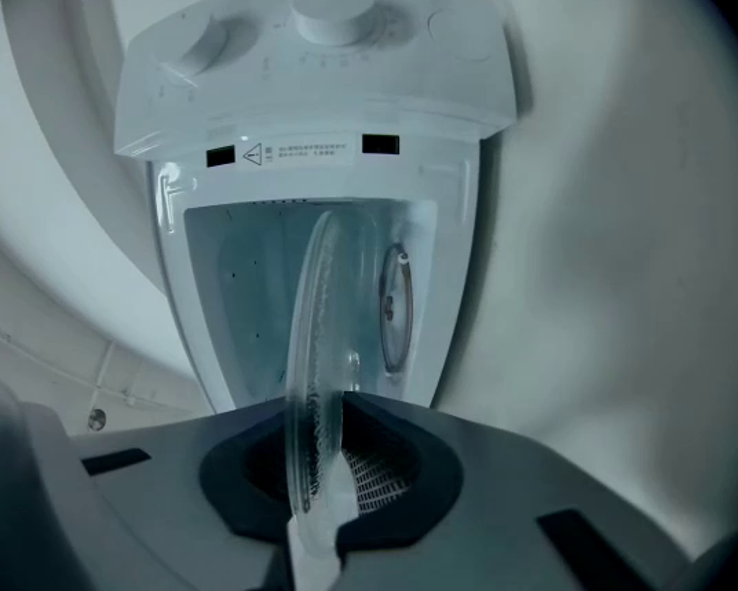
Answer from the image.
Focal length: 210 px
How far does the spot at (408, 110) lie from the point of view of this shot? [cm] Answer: Its depth is about 8.8 cm.
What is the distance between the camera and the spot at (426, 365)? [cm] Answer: 17.6 cm.
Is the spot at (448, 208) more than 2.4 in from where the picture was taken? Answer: yes
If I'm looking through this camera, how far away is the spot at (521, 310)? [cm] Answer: Somewhere near 11.1 cm.
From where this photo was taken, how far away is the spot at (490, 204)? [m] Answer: I'd say 0.133 m.
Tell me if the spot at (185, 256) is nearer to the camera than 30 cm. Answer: yes
